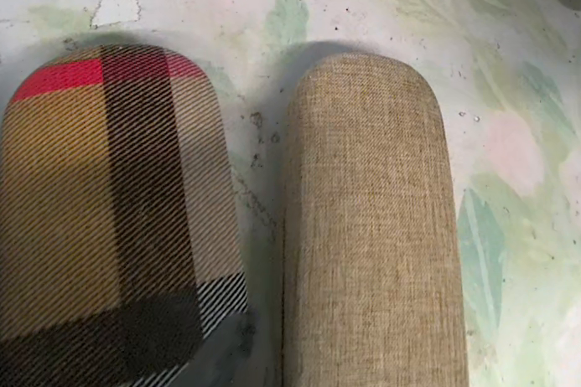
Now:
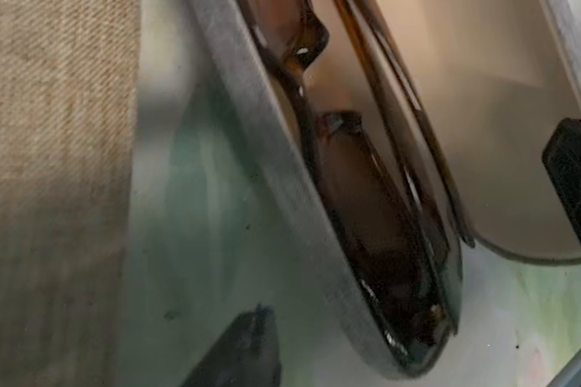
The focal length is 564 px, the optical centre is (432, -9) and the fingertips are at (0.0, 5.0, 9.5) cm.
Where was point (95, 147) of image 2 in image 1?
[445, 227]
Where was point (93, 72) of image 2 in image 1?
[438, 189]
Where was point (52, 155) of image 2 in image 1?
[431, 232]
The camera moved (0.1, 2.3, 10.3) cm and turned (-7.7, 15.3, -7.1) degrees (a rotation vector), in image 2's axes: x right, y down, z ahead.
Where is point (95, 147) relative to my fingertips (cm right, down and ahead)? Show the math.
In image 1: (445, 227)
Lens distortion: small
Corrected for the turn = (445, 227) rotated by (7.7, -15.3, 7.1) degrees = (270, 139)
Disparity in x = 270 - 95 = 175 px
Pixels from centre = 270 - 432 = -162 px
Depth = (focal length * move right - pixels from centre * move ahead) / disparity = (564 * 0.1 - (-162) * 10.3) / 175 = (56.4 - (-1668.6)) / 175 = 1725 / 175 = 9.9 cm
Right of the camera ~ -5.9 cm
Down from the camera ~ 2.5 cm
From the fingertips = (right, down, depth) - fingertips = (-5.9, 2.5, 9.9) - (0.0, 5.0, 9.5) = (-5.9, -2.5, 0.4) cm
Is that point where the fingertips would close? no
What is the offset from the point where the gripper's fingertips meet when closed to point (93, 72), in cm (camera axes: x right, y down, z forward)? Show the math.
In image 1: (438, 189)
Lens distortion: small
Corrected for the turn = (438, 189) rotated by (7.7, -15.3, 7.1) degrees = (267, 103)
Disparity in x = 267 - 93 = 174 px
Pixels from centre = 267 - 432 = -165 px
Depth = (focal length * move right - pixels from centre * move ahead) / disparity = (564 * 0.1 - (-165) * 10.3) / 174 = (56.4 - (-1699.5)) / 174 = 1755.9 / 174 = 10.1 cm
Right of the camera ~ -6.1 cm
Down from the camera ~ 1.3 cm
From the fingertips = (right, down, depth) - fingertips = (-6.1, 1.3, 10.1) - (0.0, 5.0, 9.5) = (-6.1, -3.7, 0.6) cm
Is that point where the fingertips would close? no
